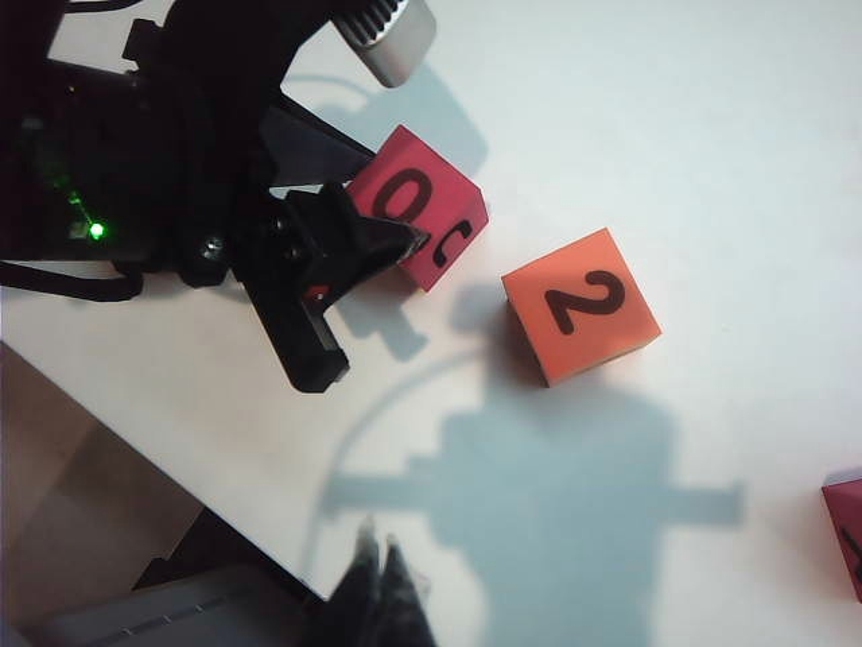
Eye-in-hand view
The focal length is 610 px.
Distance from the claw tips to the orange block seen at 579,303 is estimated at 0.185 m.
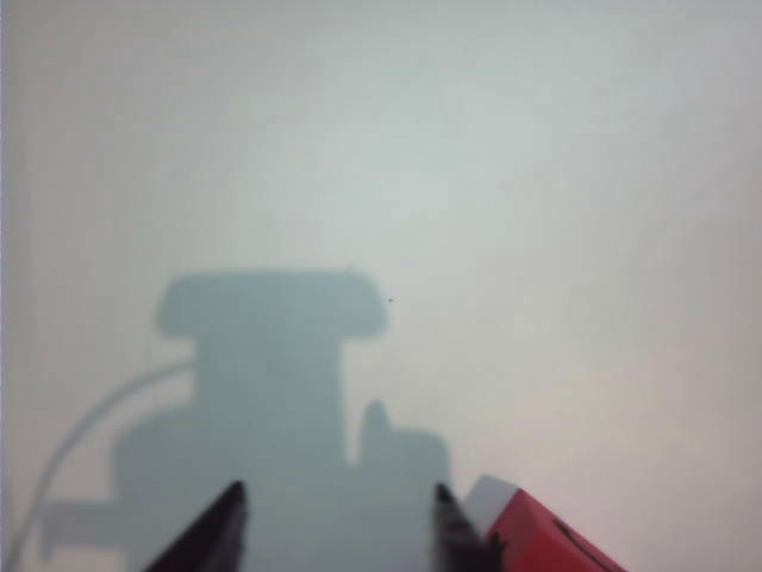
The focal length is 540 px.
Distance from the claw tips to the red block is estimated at 0.083 m.
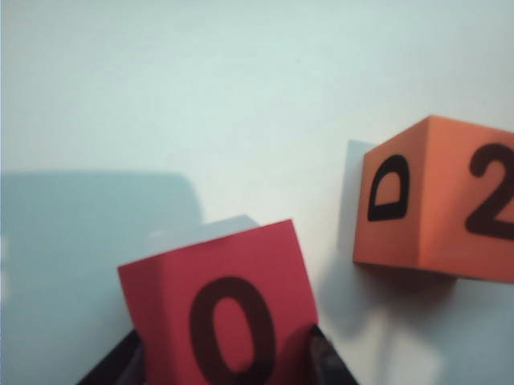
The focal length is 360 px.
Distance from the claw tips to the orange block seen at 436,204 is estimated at 0.075 m.
